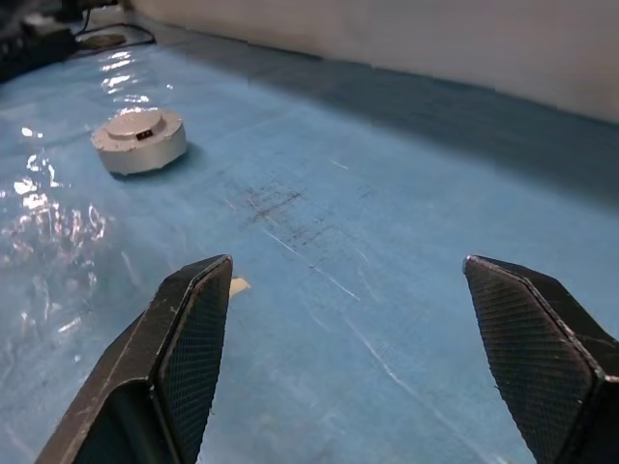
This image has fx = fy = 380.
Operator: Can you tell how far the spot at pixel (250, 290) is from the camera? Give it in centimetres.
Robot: 26.6 centimetres
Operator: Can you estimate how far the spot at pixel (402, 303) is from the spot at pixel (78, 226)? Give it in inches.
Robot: 11.1 inches
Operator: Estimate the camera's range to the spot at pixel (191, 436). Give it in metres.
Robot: 0.071 metres
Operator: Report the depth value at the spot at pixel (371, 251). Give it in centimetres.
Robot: 28.9 centimetres
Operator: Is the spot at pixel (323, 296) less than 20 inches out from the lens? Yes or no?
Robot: Yes
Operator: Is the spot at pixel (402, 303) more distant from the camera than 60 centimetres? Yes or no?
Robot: No
